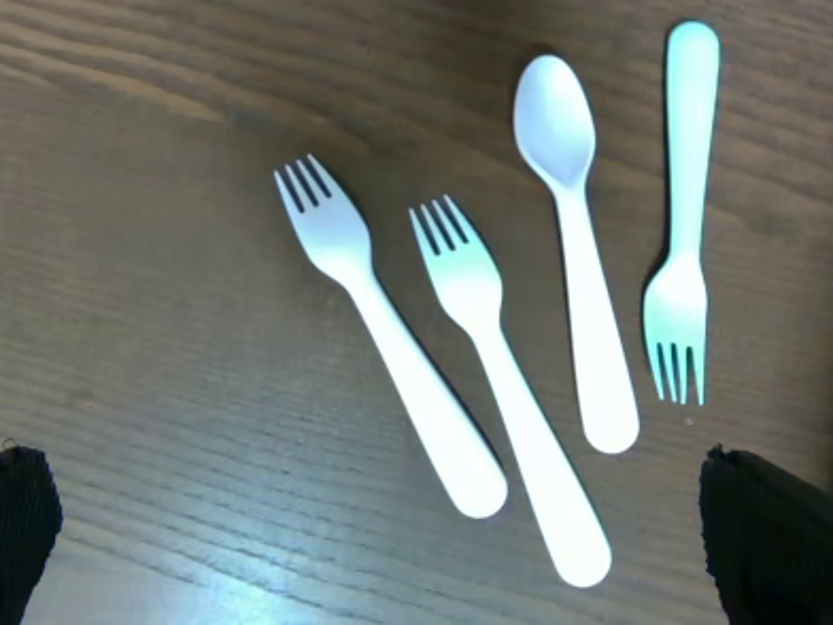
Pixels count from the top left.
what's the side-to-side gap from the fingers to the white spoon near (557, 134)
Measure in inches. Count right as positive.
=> 3.1
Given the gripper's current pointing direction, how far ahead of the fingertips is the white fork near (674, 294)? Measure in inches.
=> 6.7
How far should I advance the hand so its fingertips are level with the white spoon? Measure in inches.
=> 8.1
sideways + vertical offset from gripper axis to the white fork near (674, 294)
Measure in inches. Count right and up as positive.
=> 4.9, -2.7
